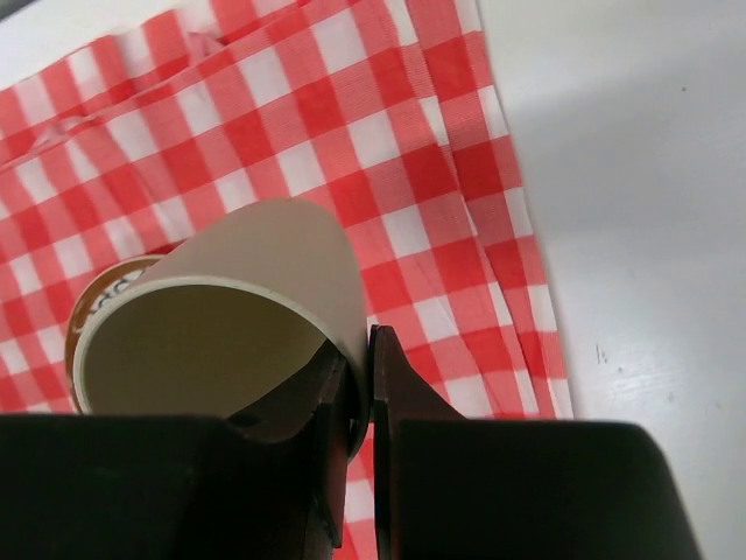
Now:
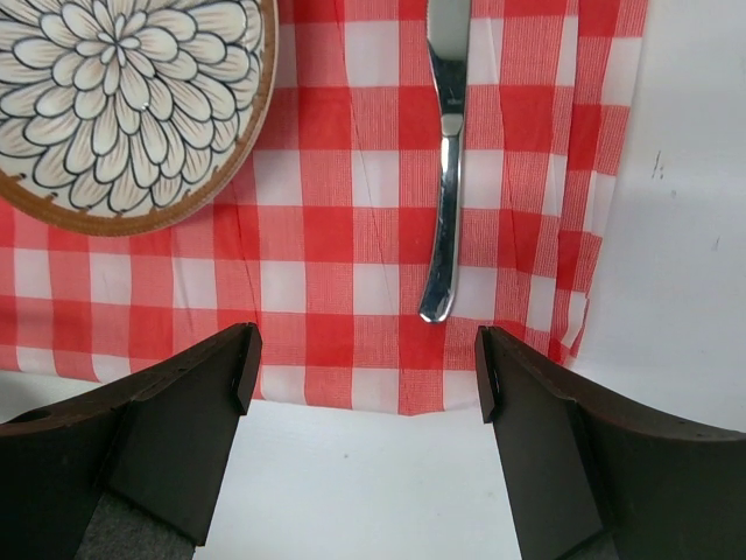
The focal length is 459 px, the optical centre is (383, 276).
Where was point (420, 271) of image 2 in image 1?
hidden
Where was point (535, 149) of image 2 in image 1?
[502, 370]
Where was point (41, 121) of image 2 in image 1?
hidden
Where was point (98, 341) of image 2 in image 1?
out of view
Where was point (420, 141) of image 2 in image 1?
hidden
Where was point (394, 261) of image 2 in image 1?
hidden
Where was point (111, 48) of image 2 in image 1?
hidden
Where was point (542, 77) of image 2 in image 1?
[488, 323]
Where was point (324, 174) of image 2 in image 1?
hidden
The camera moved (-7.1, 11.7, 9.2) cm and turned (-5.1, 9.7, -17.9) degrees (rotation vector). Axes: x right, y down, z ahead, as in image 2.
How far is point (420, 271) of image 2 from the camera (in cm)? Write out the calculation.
In image 1: hidden, so can't triangulate
Depth ≈ 26.4 cm
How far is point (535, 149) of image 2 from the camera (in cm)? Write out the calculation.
In image 1: (502, 370)
Lens distortion: small
Corrected for the turn = (502, 370) rotated by (5.1, -9.7, 17.9) degrees = (395, 346)
Shift in y = 346 - 149 = 197 px
Pixels from centre = 346 - 276 = 70 px
Depth = (focal length × move down - pixels from centre × move ahead) / shift = (459 × 11.7 - 70 × 9.2) / 197 = (5370.3 - 644) / 197 = 4726.3 / 197 = 24.0 cm
